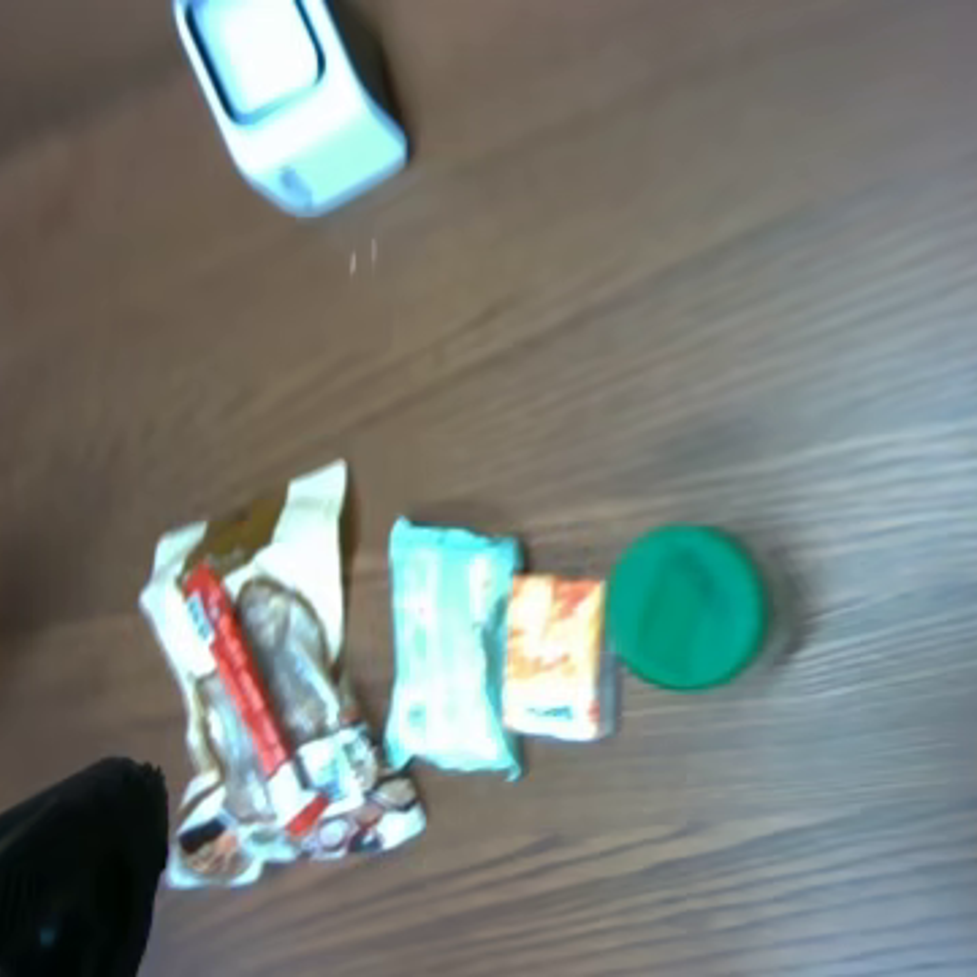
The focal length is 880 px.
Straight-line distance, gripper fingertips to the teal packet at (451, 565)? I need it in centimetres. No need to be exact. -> 36 centimetres
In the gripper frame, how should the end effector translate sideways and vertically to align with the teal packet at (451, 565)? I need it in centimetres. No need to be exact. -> 7 centimetres to the left, 15 centimetres down
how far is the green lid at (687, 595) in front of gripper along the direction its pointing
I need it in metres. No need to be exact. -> 0.22 metres
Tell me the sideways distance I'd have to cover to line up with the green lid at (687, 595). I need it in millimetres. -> 36 millimetres to the right
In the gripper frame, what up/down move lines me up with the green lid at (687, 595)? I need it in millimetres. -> 111 millimetres down
